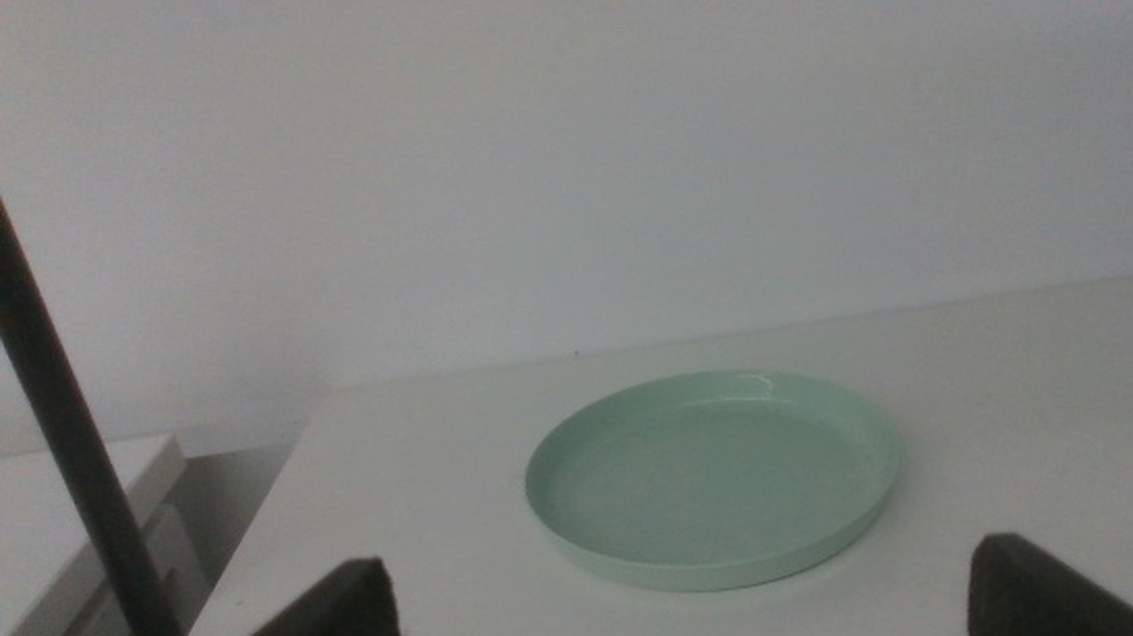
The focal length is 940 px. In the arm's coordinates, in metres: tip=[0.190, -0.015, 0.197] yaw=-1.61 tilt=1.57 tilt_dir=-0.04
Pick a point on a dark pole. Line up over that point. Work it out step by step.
Dark pole: pixel (75, 456)
Spot straight below the gripper: below the image
Offset right in the image ≈ -0.257 m
Offset up in the image ≈ 0.251 m
Image right, in the arm's axes = (cos(yaw), sin(yaw)) = (cos(-1.61), sin(-1.61)) = (-0.039, -0.999)
Image up, in the arm's axes = (-sin(yaw), cos(yaw)) = (0.999, -0.039)
Move = offset right · image right + offset up · image up = -0.257 · (-0.039, -0.999) + 0.251 · (0.999, -0.039) = (0.261, 0.247) m
Target = tip + move = (0.190, -0.015) + (0.261, 0.247) = (0.451, 0.232) m
Distance to move = √(0.261² + 0.247²) = 0.359 m
Lined up already (within 0.02 m)? 0.359 ≥ 0.02, so no
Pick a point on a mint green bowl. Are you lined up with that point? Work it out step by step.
Mint green bowl: pixel (713, 475)
Spot straight below the gripper: below the image
Offset right in the image ≈ 0.003 m
Offset up in the image ≈ 0.316 m
Image right, in the arm's axes = (cos(yaw), sin(yaw)) = (cos(-1.61), sin(-1.61)) = (-0.039, -0.999)
Image up, in the arm's axes = (-sin(yaw), cos(yaw)) = (0.999, -0.039)
Move = offset right · image right + offset up · image up = 0.003 · (-0.039, -0.999) + 0.316 · (0.999, -0.039) = (0.316, -0.015) m
Target = tip + move = (0.190, -0.015) + (0.316, -0.015) = (0.506, -0.030) m
Distance to move = √(0.316² + (-0.015)²) = 0.316 m
Lined up (within 0.02 m)? 0.316 ≥ 0.02, so no
